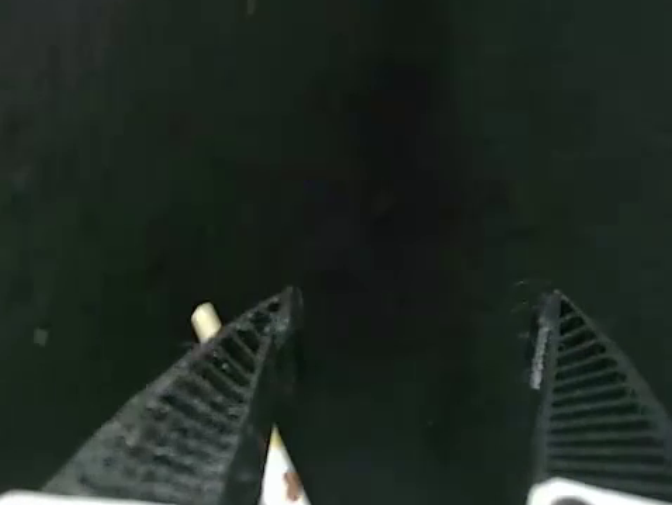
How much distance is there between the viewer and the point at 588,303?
20.5 centimetres

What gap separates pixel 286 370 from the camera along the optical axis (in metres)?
0.12

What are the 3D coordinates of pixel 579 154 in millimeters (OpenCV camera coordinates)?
(86, -34, 219)

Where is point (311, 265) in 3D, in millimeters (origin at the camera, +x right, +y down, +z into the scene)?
(-8, 4, 208)

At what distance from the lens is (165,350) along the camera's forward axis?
7.87 inches

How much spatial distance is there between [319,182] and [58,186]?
0.09 m

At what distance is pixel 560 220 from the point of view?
213mm

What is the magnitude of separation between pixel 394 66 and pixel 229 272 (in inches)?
3.73

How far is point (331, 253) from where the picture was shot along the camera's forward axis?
0.685ft

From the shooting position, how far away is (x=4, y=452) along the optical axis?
0.630ft

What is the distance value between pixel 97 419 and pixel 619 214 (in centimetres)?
17.8

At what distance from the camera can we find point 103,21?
0.23m

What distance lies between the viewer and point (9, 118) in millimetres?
221

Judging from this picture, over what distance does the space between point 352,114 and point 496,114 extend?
0.05 meters

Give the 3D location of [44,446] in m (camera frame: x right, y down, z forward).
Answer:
(-0.084, 0.056, 0.193)

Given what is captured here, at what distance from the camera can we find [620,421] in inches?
3.56

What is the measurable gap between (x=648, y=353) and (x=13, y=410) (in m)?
0.19

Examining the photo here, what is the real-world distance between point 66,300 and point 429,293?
0.11 m
